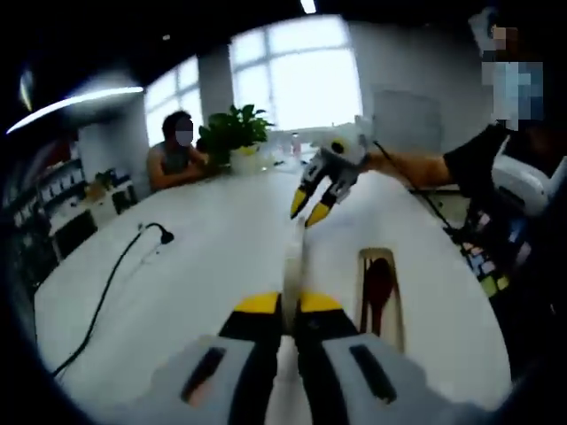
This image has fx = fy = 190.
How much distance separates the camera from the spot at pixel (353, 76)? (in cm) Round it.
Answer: The spot at pixel (353, 76) sits about 181cm away.
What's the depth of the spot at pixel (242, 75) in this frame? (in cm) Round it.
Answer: The camera is 210cm from the spot at pixel (242, 75).
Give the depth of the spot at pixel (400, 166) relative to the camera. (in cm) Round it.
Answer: 35cm, roughly.
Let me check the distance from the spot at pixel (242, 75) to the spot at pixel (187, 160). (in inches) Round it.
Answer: The distance is about 75in.
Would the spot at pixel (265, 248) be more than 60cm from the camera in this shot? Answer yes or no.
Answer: No
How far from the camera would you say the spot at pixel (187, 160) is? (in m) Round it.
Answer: 1.08m or so.
